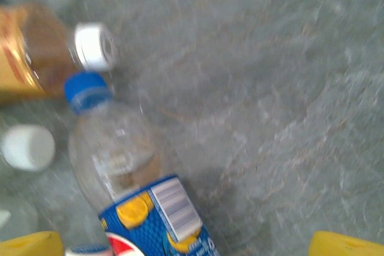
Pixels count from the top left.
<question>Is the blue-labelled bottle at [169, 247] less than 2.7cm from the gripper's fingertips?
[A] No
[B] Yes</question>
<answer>[A] No</answer>
